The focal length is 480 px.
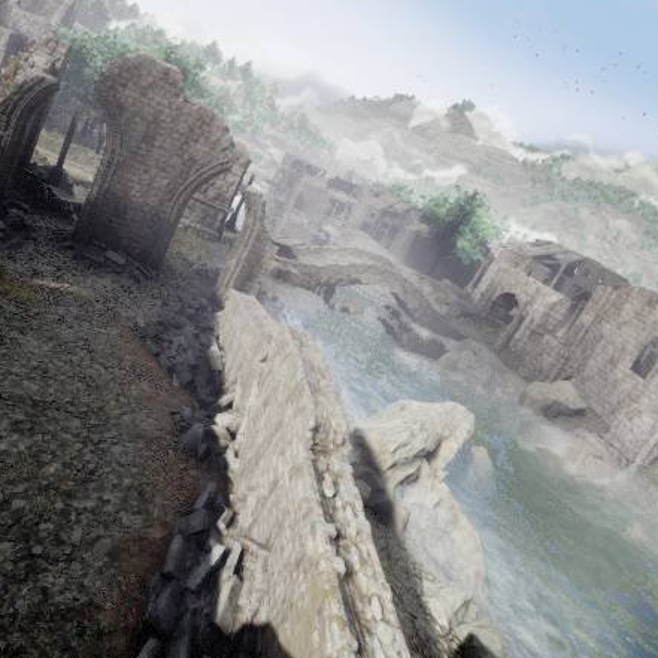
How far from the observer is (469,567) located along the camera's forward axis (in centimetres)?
1512

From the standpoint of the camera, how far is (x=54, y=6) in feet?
171

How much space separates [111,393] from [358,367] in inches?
793

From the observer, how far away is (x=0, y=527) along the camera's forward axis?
7.15 metres

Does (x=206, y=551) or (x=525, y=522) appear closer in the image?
(x=206, y=551)

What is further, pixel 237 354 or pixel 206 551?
pixel 237 354

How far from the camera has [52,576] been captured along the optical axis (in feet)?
22.5

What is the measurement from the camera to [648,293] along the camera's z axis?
3464cm

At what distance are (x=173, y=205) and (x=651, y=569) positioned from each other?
85.3 ft

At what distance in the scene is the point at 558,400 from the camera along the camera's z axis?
33.6 m

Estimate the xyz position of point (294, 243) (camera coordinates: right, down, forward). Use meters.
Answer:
(-3.31, -8.38, 45.39)

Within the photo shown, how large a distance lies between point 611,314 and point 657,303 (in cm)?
345

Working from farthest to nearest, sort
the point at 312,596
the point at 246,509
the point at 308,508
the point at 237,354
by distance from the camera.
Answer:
the point at 237,354
the point at 246,509
the point at 308,508
the point at 312,596

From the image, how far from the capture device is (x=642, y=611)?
19.8 metres

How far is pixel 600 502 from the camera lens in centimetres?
2637

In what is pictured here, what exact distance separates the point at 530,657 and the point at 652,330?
27.8 meters

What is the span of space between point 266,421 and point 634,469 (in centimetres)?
2915

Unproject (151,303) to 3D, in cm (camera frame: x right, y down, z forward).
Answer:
(-636, -99, 1716)

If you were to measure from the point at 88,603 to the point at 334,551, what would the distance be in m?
3.47

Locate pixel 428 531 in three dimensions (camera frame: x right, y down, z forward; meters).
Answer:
(3.09, 6.15, 15.56)

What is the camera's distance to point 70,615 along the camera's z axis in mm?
6558

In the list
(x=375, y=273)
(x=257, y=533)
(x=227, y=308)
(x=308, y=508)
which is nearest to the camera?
(x=308, y=508)

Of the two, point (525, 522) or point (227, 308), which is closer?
point (227, 308)
